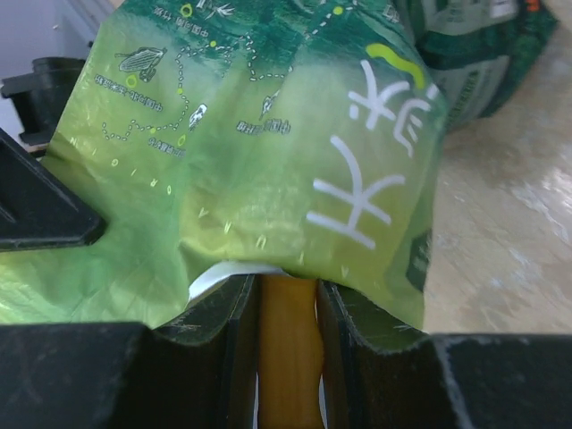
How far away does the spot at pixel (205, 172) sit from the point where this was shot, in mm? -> 136
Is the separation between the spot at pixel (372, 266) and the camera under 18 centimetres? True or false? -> true
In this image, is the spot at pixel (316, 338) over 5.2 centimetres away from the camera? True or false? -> true
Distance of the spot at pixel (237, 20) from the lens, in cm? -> 16.0
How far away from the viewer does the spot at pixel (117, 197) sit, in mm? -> 164
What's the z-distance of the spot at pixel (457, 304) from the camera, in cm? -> 27.9
